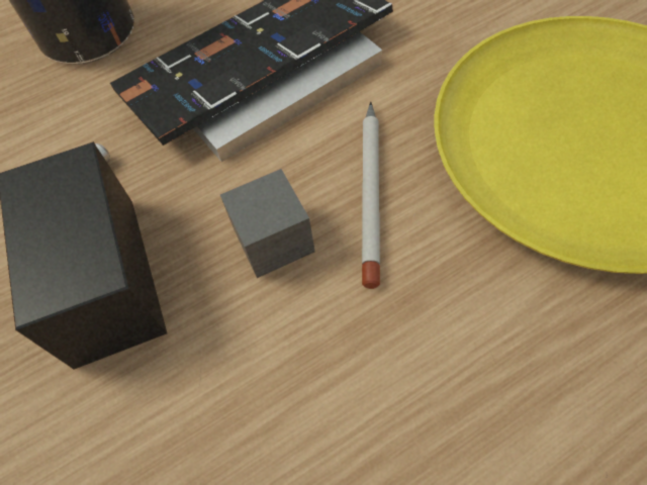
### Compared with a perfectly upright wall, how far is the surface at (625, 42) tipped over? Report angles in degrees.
64

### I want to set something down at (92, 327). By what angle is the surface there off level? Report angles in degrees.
90

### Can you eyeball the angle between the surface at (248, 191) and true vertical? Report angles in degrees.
90

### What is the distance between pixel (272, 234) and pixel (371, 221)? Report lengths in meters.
0.055

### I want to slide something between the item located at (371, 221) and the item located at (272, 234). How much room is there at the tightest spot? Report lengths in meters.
0.024

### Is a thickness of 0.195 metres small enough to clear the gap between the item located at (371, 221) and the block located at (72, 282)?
nope

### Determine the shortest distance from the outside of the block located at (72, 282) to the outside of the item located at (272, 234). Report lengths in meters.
0.047

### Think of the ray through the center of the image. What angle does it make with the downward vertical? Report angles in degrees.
30

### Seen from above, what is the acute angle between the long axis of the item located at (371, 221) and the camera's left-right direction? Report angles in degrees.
88

